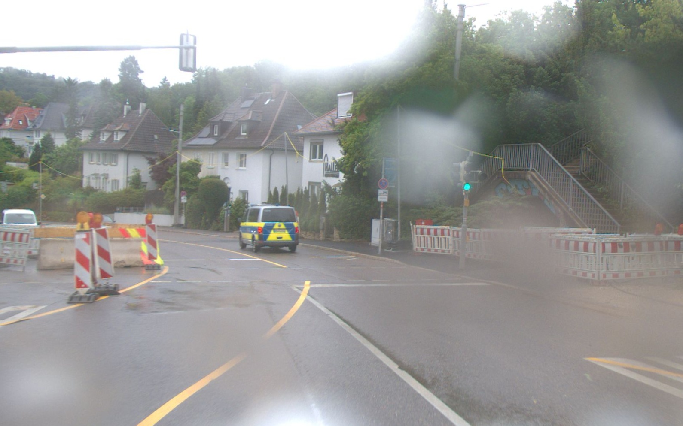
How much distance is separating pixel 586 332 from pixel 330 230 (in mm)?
28884

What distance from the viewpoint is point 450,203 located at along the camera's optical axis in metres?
31.2

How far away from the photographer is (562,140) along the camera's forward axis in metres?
28.5

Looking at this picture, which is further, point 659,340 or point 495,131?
point 495,131

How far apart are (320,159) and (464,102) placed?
13.6 m

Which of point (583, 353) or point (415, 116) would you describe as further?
point (415, 116)

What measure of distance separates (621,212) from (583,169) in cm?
290

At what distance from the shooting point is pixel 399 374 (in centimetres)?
710

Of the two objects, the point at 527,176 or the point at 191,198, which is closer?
the point at 527,176

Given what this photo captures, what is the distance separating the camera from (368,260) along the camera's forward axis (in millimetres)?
25420

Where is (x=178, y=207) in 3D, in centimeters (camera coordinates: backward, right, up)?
(-5800, -1345, 43)

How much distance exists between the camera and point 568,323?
35.9ft

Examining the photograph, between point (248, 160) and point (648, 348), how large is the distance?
48274 millimetres

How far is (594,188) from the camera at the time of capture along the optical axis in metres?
25.0

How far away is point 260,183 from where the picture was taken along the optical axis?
53.8m

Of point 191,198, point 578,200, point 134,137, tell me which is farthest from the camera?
point 134,137

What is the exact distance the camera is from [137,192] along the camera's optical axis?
73.8 m

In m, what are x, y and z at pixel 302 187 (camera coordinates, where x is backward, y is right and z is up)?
(-48.26, -2.70, 1.68)

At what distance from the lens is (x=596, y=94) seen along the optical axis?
95.5 feet

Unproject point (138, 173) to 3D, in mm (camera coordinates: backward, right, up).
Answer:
(-76108, -22025, 4013)

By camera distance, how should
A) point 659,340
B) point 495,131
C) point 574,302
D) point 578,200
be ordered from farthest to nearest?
1. point 495,131
2. point 578,200
3. point 574,302
4. point 659,340

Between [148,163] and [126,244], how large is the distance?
6065 cm

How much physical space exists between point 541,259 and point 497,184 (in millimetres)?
7850
